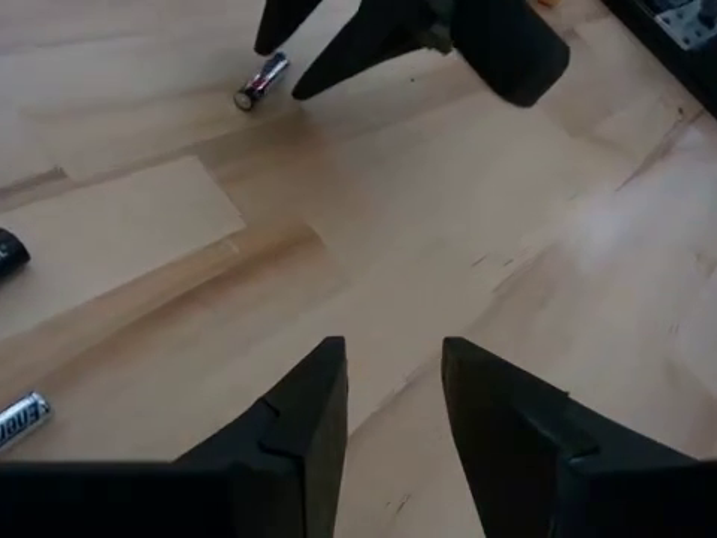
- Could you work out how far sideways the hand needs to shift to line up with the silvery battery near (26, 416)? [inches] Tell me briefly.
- 4.0 inches to the left or so.
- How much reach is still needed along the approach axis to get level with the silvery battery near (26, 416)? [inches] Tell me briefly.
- Around 0.7 inches to go.
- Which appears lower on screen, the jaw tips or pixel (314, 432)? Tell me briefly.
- In the picture, pixel (314, 432) appears lower than the jaw tips.
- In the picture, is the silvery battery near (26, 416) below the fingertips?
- Yes.
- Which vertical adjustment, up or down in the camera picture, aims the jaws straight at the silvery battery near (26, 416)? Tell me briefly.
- Down.
